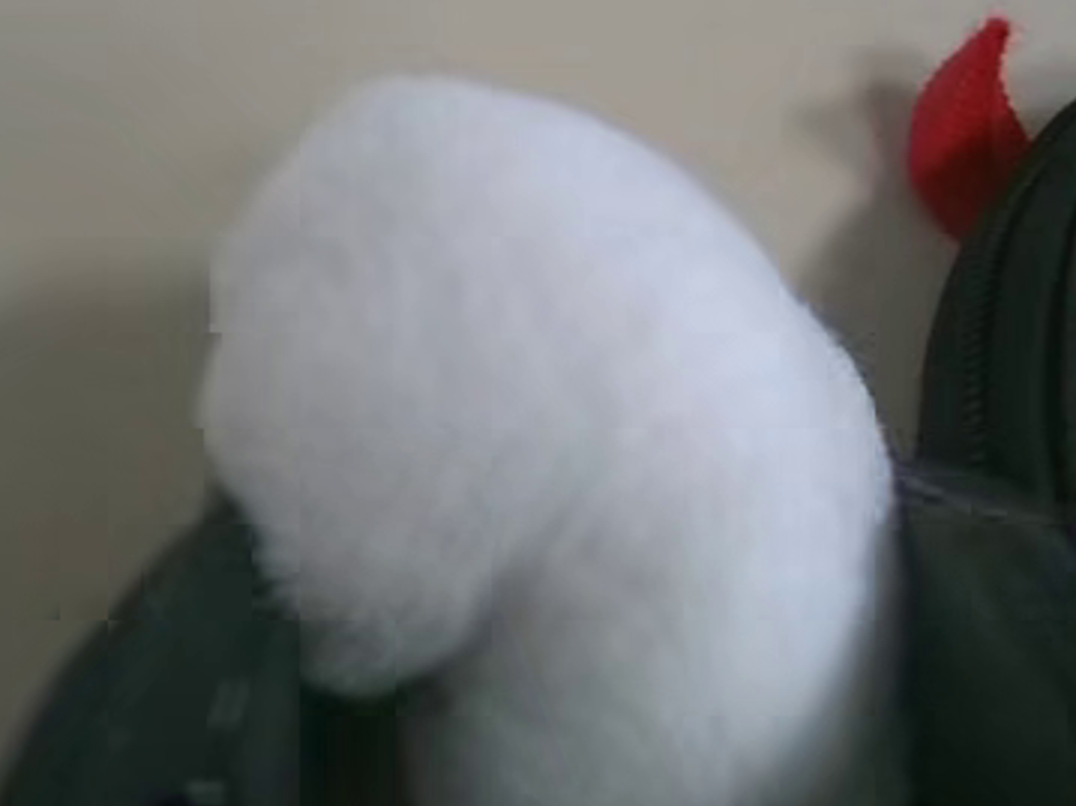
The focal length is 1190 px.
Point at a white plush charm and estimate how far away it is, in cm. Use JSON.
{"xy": [552, 534], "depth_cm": 7.4}
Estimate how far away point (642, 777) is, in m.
0.074
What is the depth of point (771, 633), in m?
0.075
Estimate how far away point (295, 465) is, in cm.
7.6
